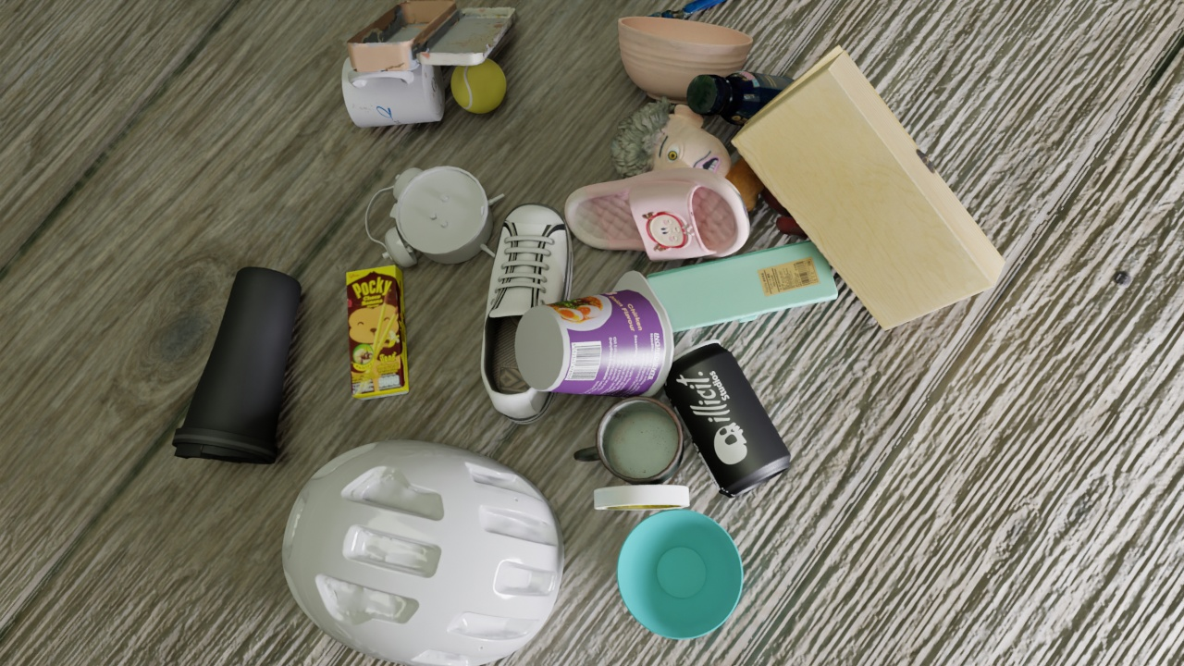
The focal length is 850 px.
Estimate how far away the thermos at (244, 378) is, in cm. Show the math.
Opposite edges: (253, 267), (223, 460)
Physical size across the line of sight ~ 21.8 cm
Size in pixels = sqrt((253 - 223)**2 + (460 - 267)**2) = 195 px
Depth = focal length * physical size / size in pixels = 850 * 21.8 / 195 = 95.0 cm
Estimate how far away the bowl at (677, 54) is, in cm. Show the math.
Opposite edges: (617, 33), (751, 47)
Physical size across the line of sight ~ 15.1 cm
Size in pixels = sqrt((751 - 617)**2 + (47 - 33)**2) = 135 px
Depth = focal length * physical size / size in pixels = 850 * 15.1 / 135 = 95.1 cm
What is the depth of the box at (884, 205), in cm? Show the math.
Opposite edges: (783, 90), (948, 306)
Physical size across the line of sight ~ 26.6 cm
Size in pixels = sqrt((948 - 783)**2 + (306 - 90)**2) = 272 px
Depth = focal length * physical size / size in pixels = 850 * 26.6 / 272 = 83.1 cm
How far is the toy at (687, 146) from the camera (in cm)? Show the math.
Opposite edges: (611, 145), (763, 187)
Physical size across the line of sight ~ 16.9 cm
Size in pixels = sqrt((763 - 611)**2 + (187 - 145)**2) = 158 px
Depth = focal length * physical size / size in pixels = 850 * 16.9 / 158 = 90.9 cm
